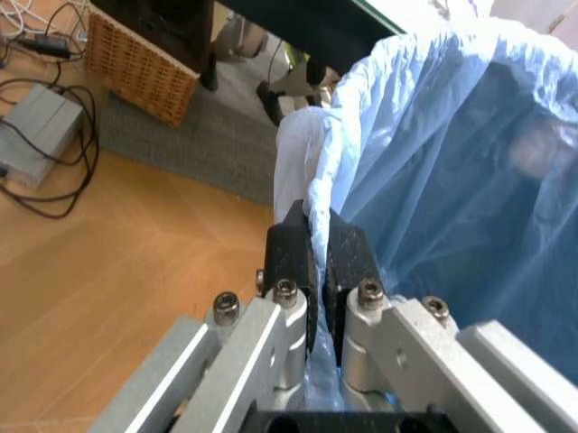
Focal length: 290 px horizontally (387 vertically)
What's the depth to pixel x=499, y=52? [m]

Around 0.148 meters

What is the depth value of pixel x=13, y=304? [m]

Around 0.643 meters

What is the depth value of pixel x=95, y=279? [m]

Around 0.746 meters

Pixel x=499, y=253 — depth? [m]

Around 0.205 meters

